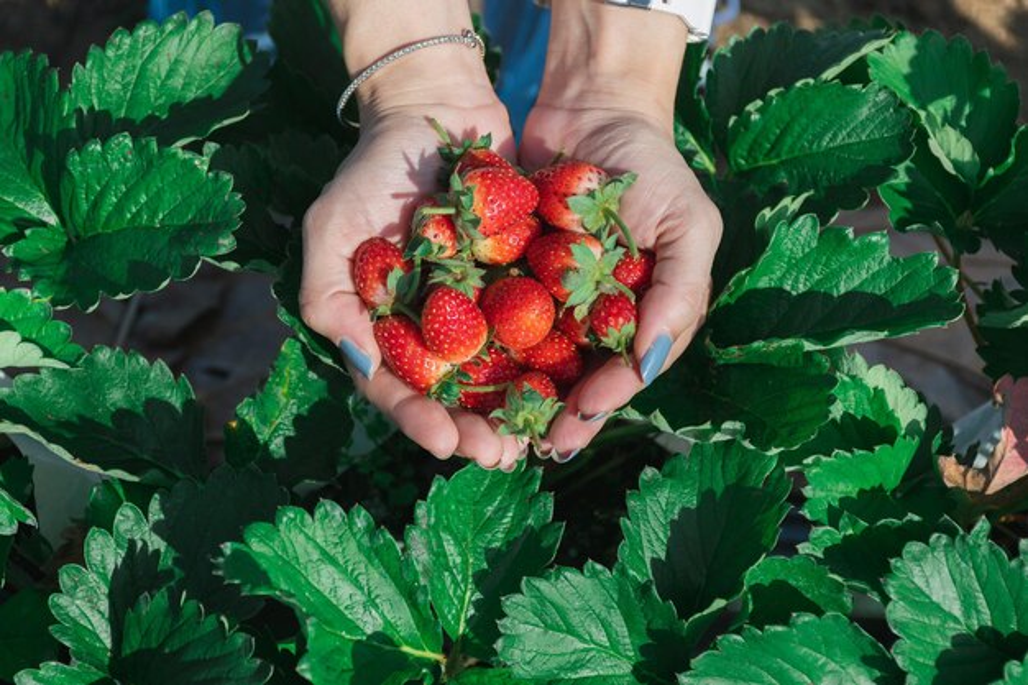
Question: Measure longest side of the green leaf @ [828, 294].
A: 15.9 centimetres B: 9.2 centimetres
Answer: B

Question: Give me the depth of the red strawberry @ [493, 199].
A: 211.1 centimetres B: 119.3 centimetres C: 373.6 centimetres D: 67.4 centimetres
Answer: D

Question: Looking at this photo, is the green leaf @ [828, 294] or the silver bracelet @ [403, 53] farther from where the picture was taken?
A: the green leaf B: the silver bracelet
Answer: B

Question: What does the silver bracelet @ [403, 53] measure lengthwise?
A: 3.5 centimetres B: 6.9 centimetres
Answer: B

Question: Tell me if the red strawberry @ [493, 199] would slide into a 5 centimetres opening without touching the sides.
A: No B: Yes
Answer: B

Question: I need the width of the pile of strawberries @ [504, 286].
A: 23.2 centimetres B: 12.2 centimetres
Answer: B

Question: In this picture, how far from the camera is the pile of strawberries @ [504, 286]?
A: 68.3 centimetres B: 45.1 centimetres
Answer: A

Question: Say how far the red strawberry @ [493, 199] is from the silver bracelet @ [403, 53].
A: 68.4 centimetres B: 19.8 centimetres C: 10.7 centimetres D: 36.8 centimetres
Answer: C

